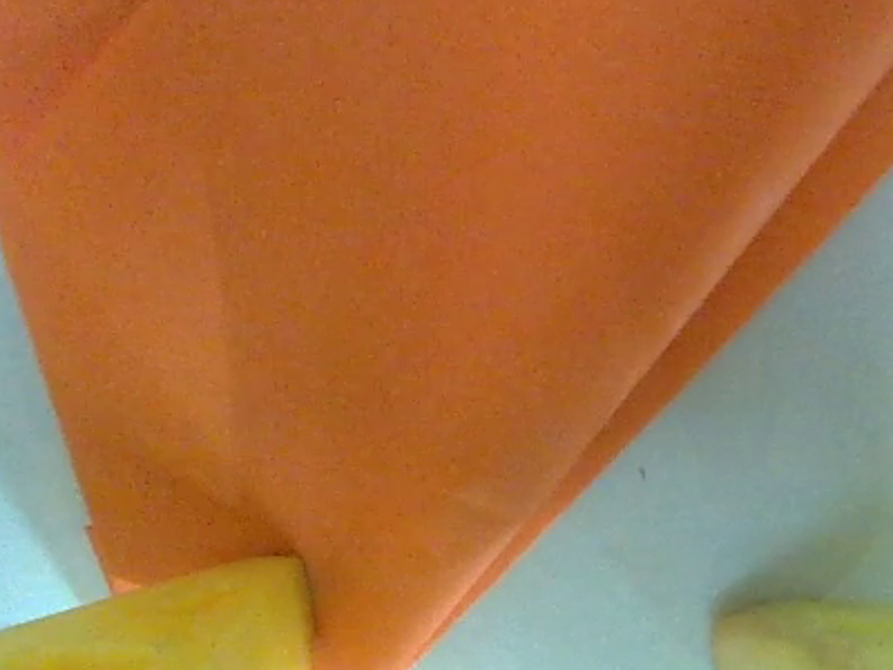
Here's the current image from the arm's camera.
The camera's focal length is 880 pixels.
As shown by the wrist cam, the gripper reaches the bright orange sheet seen at <427, 88> in aim by moving up.
Centering the tool tip on the bright orange sheet seen at <427, 88> calls for a sideways translation of 0.9 centimeters left.
